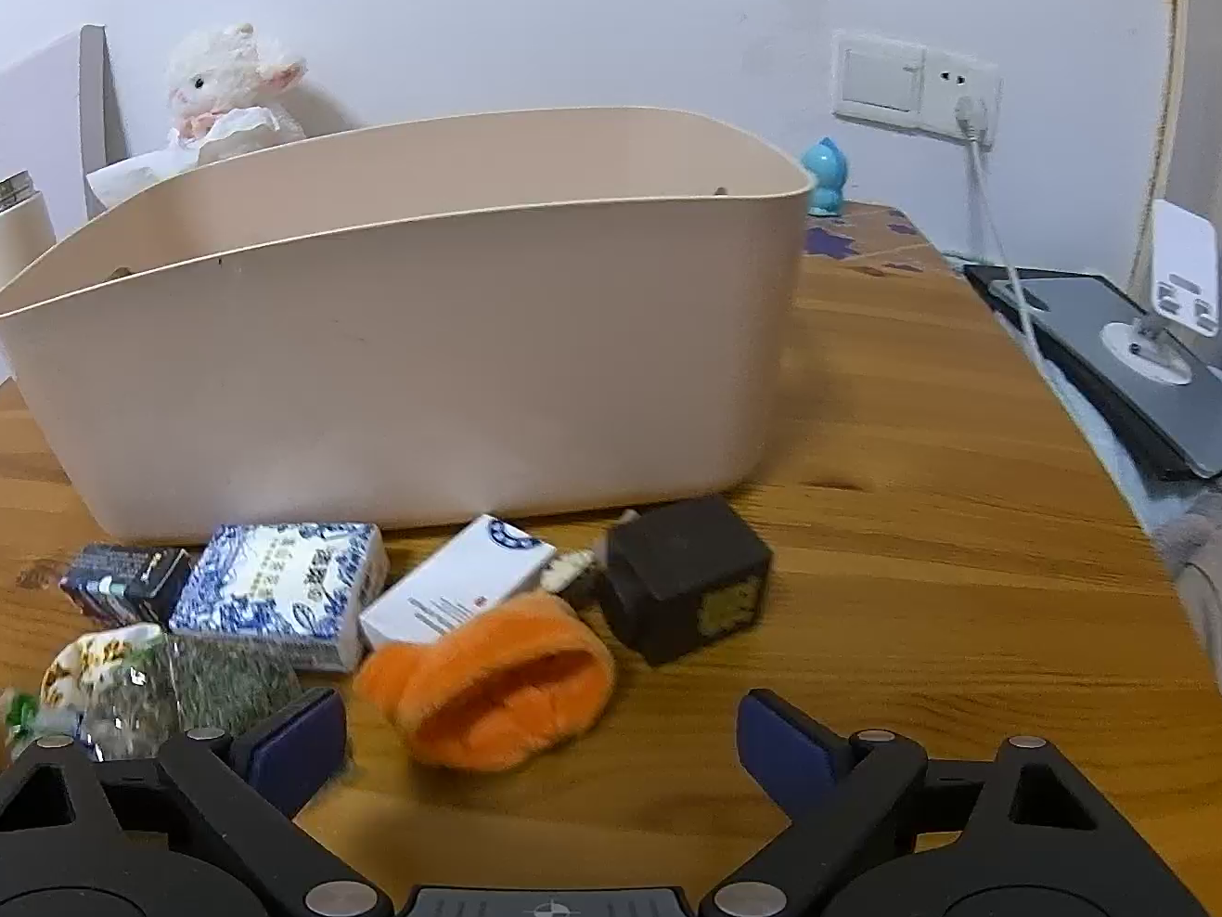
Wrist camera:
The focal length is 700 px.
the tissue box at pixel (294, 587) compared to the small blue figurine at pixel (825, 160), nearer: The tissue box.
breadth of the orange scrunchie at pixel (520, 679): 4 centimeters.
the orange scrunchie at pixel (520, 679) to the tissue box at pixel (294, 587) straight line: 8 centimeters.
